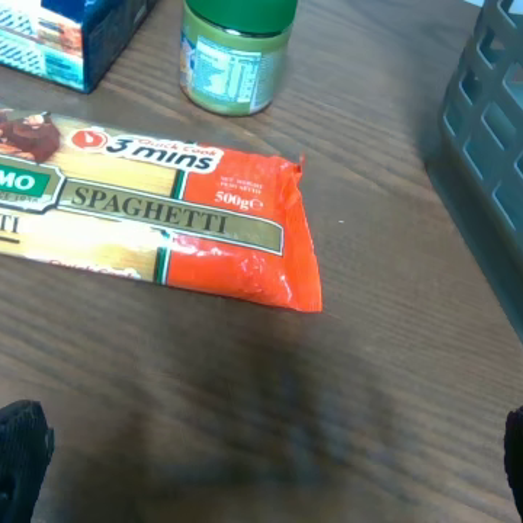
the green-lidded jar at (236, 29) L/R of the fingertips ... Left
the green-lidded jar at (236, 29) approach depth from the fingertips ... 22.2cm
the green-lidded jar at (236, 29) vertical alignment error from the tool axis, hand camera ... 7.3cm up
